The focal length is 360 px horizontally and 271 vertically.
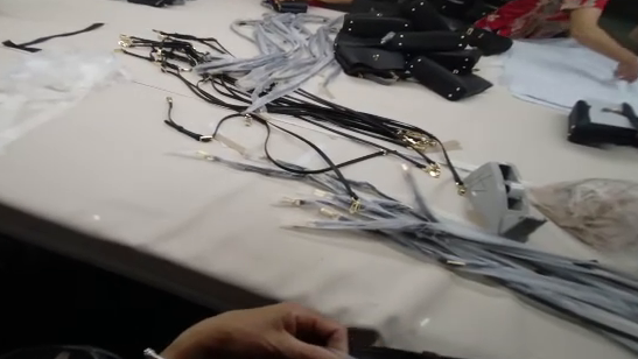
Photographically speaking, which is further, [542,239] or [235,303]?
[542,239]

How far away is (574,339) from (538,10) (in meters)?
1.777

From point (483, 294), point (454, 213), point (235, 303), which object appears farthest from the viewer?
point (454, 213)

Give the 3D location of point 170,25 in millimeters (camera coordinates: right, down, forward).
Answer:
(-574, -797, 1247)

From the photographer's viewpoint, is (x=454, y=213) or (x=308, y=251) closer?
(x=308, y=251)

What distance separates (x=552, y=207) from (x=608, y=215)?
0.294 feet

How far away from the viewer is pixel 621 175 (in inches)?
45.25

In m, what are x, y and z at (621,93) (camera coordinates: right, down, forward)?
(1.155, -0.461, 1.607)

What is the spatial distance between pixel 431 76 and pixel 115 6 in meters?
1.324

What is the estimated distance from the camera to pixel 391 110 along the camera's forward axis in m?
1.106

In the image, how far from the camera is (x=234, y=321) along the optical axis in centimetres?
32.7

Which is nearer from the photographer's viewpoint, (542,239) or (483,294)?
(483,294)

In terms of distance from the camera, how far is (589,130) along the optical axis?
3.889 ft

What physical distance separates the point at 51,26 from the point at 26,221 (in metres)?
1.019

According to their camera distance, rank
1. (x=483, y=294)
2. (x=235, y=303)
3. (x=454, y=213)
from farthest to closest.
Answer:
1. (x=454, y=213)
2. (x=483, y=294)
3. (x=235, y=303)

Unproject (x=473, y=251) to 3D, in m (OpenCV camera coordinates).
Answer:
(0.273, 0.171, 0.745)

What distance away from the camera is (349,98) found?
112.9cm

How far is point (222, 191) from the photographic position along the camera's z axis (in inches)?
28.18

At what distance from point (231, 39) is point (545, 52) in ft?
4.838

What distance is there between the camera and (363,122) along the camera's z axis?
3.327ft

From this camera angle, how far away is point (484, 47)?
5.244 feet

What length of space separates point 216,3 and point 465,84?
1.213m

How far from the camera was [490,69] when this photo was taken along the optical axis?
162.3cm
